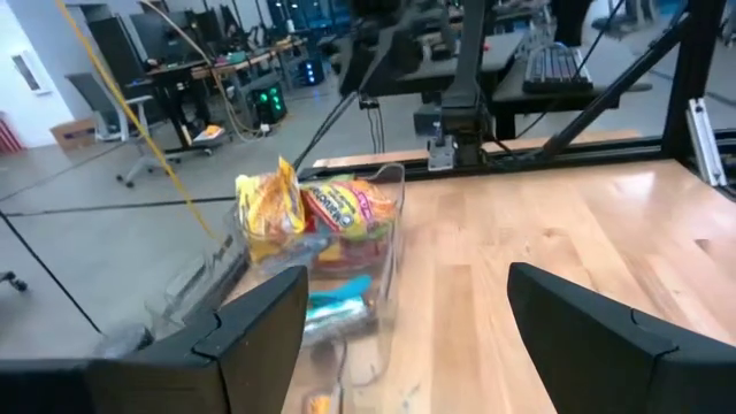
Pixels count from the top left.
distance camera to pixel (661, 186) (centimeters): 59.0
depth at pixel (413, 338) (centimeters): 42.0
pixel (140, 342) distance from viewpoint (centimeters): 32.4
